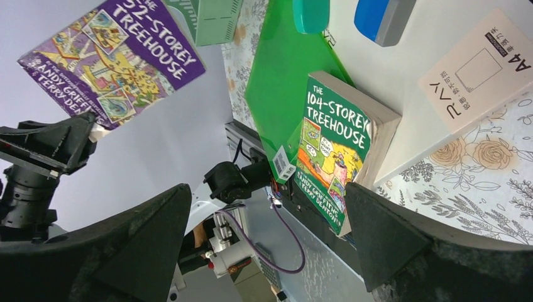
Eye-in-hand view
<question>Along the camera axes (x right, y up, z forward), how far is the green folder from the camera in each direction? Give signed values in m.</question>
<answer>(0.039, 0.162, 0.439)</answer>
<question>Assuming camera axes x right, y up, z forward, what's the position vector of the book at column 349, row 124 with respect to the gripper fingertips, in m?</question>
<answer>(0.093, 0.053, 0.163)</answer>
